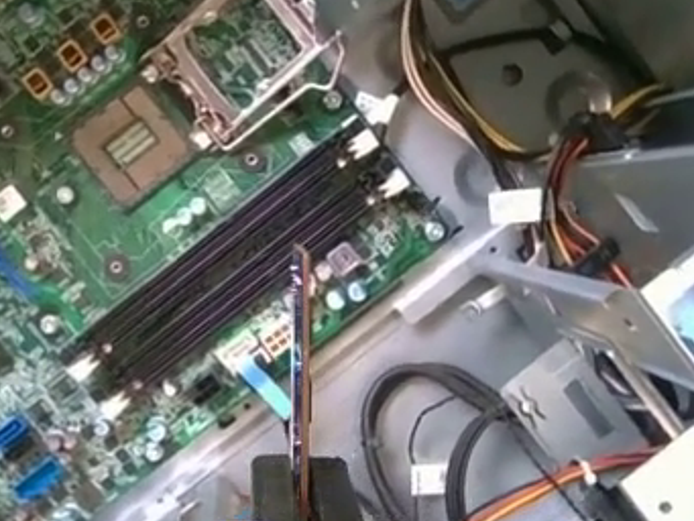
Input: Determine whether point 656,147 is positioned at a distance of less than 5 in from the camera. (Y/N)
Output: N.
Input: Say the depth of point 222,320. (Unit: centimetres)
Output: Roughly 34.3 cm.
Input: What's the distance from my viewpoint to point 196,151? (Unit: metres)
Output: Roughly 0.340 m.
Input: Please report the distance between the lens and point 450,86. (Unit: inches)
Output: Roughly 13.9 in.
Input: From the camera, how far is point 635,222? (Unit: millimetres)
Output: Roughly 316 mm.
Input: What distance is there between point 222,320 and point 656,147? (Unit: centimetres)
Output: Roughly 17.9 cm.
